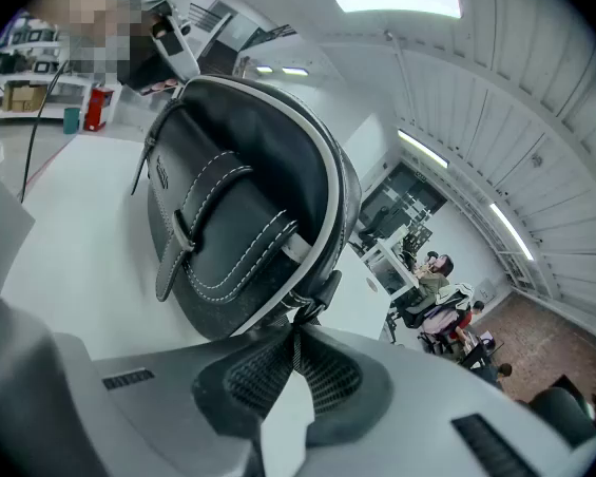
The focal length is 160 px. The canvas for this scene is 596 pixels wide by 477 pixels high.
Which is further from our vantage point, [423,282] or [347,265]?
[423,282]

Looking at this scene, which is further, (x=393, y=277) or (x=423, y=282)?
(x=393, y=277)

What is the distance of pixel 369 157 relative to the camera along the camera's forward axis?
11.238 feet

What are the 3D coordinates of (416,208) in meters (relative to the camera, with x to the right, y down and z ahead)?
(3.365, -0.897, 3.913)

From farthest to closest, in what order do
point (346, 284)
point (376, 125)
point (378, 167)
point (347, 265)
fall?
point (378, 167), point (376, 125), point (347, 265), point (346, 284)

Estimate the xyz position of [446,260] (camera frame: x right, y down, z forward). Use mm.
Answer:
(1627, 214, 1351)

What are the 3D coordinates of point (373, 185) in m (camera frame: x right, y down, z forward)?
(2.334, -1.665, 4.538)

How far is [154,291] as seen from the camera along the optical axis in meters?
0.118

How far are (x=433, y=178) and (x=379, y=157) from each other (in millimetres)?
1538

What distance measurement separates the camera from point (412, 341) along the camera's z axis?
2.065 meters

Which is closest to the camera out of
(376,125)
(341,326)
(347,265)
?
(341,326)

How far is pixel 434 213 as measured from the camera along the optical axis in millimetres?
3577

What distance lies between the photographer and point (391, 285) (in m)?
1.764

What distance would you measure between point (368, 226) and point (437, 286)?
1901 millimetres

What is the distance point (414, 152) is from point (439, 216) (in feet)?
5.914

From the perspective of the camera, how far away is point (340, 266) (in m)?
0.418

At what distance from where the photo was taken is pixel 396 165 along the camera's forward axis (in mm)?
4204

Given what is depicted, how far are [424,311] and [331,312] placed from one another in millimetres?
1807

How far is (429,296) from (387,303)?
1.492 m

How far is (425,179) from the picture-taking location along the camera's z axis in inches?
141.01

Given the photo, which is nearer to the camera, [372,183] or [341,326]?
[341,326]

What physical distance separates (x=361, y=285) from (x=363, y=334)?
0.552 ft

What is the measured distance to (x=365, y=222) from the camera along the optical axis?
487.0cm
